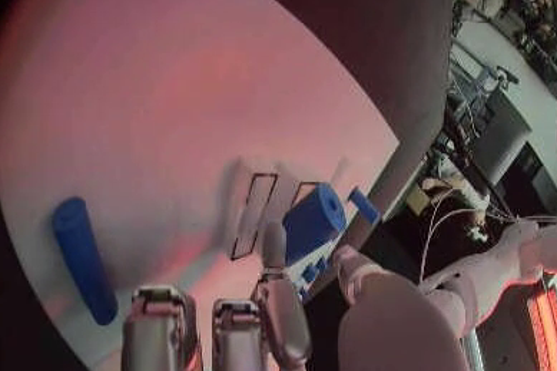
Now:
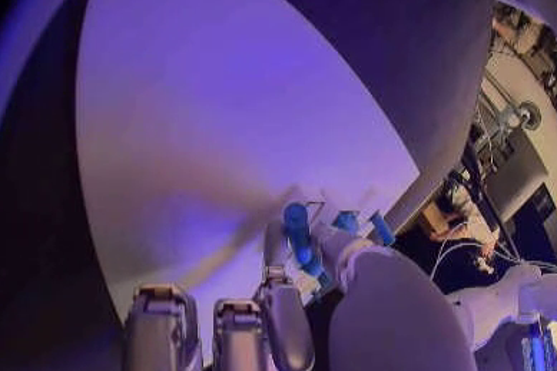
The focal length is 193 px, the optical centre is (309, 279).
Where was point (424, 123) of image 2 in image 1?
[394, 80]
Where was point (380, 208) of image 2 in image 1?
[359, 183]
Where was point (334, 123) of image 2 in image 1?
[278, 76]
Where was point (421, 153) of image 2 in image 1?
[399, 122]
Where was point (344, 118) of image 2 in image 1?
[290, 68]
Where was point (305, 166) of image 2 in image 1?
[253, 133]
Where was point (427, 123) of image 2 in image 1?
[398, 80]
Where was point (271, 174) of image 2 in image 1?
[209, 146]
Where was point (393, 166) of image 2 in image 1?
[366, 132]
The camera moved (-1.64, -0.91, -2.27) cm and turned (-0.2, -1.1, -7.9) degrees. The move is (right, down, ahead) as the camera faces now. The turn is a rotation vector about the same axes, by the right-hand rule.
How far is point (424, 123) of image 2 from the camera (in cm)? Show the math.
Match in image 1: (394, 80)
Lens distortion: too large to triangulate
Depth by eye: about 15.8 cm
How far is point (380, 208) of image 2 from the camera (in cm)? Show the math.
Match in image 1: (359, 183)
Lens distortion: too large to triangulate
Depth by eye: about 26.8 cm
